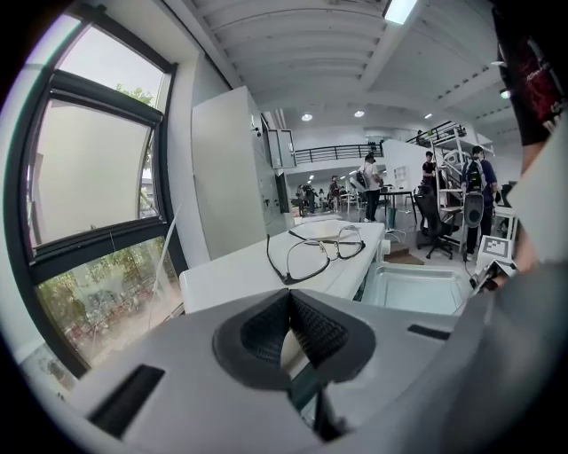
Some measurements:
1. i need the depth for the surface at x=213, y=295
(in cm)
It's 13.6cm away.
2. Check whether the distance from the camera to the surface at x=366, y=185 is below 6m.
Yep
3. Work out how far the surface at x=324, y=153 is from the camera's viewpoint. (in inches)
I'd estimate 212.3in.
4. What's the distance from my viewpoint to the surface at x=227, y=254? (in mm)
785mm.
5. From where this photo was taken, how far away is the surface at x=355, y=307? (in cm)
I'd estimate 6.3cm.
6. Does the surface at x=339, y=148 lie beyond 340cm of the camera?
Yep
